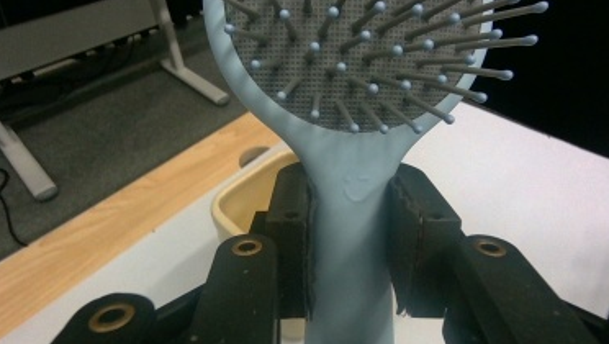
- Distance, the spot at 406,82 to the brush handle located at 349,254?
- 4.4 cm.
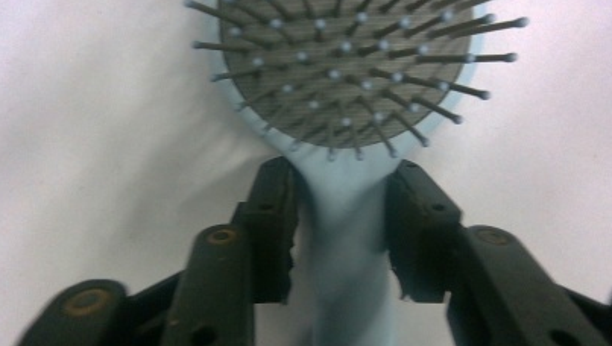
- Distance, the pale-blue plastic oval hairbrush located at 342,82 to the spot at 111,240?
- 9.5 cm.
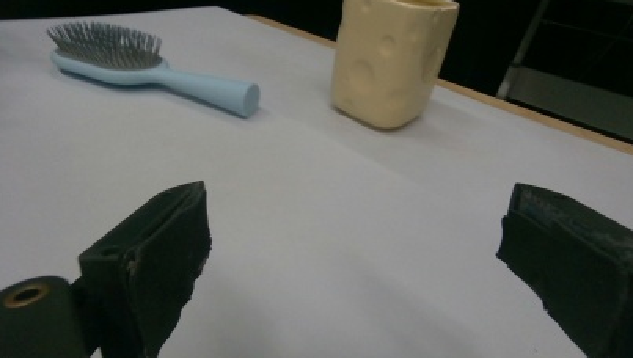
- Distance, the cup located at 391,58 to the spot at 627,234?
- 24.7 cm.
